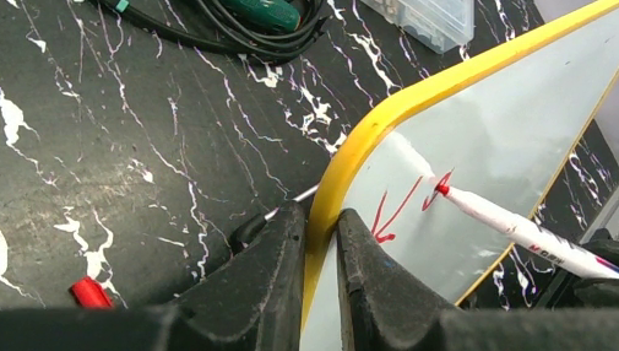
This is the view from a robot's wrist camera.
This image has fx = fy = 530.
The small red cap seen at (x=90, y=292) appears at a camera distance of 0.304 metres.
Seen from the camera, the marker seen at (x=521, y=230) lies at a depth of 0.198 metres.
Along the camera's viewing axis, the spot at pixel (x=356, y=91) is 0.483 metres out.
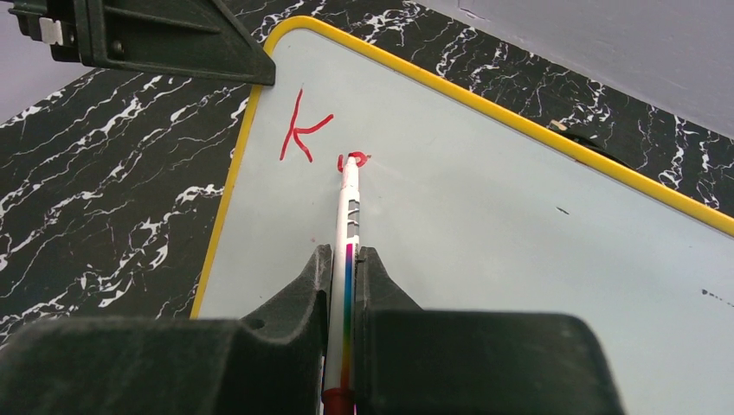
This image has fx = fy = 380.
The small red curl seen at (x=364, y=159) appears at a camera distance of 0.197 metres.
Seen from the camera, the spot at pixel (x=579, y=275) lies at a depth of 0.168 metres.
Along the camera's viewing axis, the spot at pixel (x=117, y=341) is 0.032 metres out.
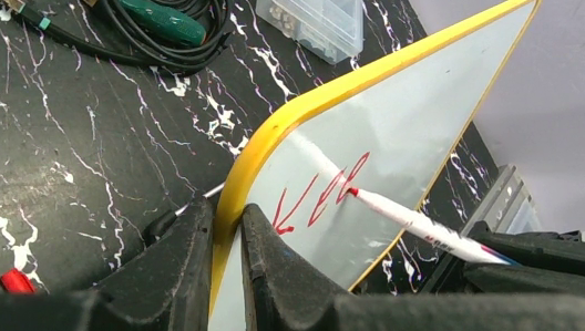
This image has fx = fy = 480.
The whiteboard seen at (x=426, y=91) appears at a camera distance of 0.246 metres.
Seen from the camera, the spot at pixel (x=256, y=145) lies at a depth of 0.130 metres.
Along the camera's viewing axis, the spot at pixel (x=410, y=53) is 0.196 metres out.
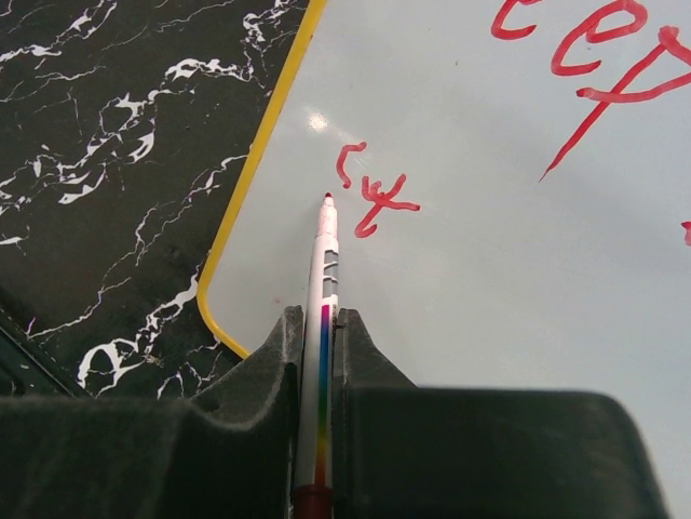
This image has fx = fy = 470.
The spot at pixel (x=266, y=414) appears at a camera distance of 0.065 metres.
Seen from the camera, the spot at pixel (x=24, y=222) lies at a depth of 0.303 metres.
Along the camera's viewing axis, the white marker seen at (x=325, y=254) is 0.164 metres out.
